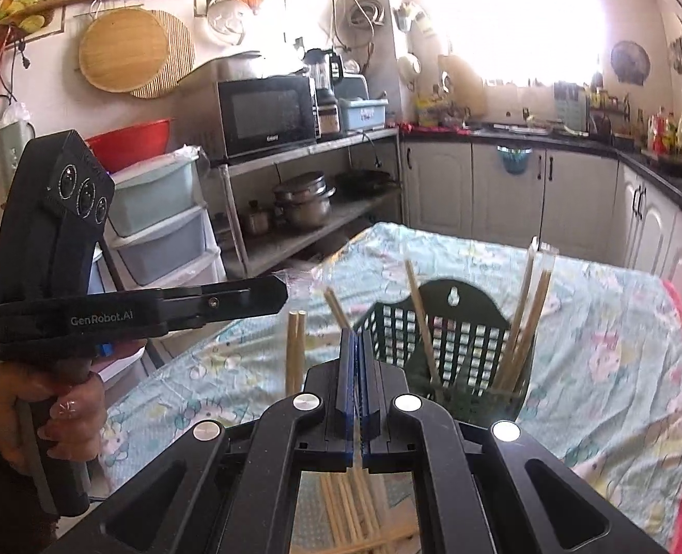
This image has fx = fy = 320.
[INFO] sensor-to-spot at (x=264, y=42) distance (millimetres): 1222
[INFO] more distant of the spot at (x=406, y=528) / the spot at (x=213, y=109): spot at (x=213, y=109)
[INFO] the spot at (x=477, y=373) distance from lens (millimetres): 314
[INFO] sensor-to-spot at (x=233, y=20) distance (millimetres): 993
